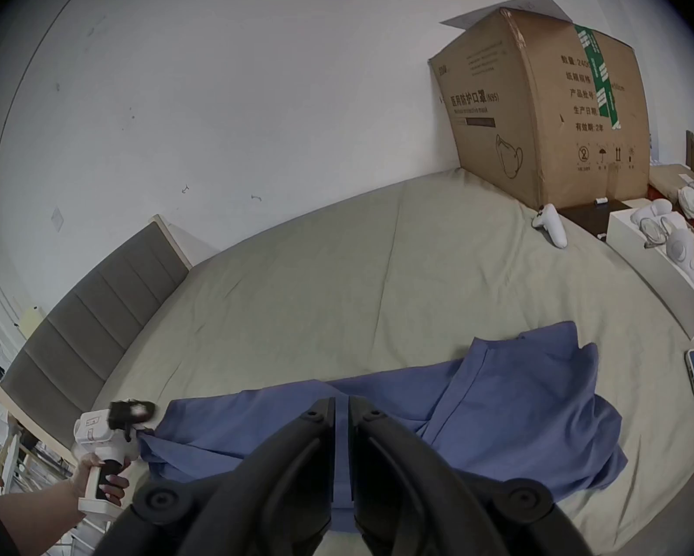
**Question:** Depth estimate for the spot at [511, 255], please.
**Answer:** 38.7 centimeters

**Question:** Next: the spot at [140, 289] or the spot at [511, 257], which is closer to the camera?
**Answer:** the spot at [511, 257]

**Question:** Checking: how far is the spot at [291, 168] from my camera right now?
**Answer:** 101.3 centimeters

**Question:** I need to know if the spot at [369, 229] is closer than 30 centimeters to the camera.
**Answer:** no

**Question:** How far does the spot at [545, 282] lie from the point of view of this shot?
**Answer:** 30.9 centimeters

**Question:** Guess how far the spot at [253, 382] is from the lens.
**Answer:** 36.0 centimeters

